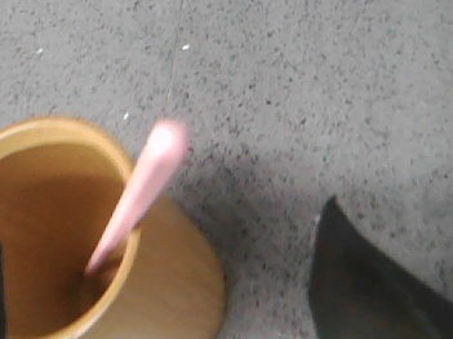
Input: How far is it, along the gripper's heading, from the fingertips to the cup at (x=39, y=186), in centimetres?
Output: 13.7 cm
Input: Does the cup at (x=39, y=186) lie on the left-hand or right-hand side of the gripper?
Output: Left
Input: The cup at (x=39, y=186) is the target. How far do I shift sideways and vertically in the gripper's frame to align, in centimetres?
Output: Left by 4.6 cm, down by 5.5 cm
